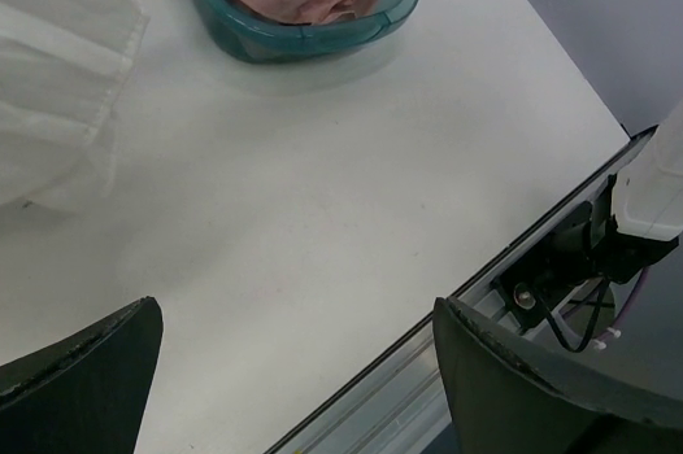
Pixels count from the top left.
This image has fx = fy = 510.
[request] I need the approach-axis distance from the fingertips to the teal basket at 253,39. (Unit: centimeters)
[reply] It's 35.4 centimeters.
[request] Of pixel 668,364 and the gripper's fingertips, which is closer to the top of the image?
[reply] The gripper's fingertips are closer to the top edge than pixel 668,364.
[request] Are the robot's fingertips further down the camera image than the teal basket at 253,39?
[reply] Yes.
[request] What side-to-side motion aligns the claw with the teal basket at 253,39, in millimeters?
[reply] Roughly 56 millimeters to the left.
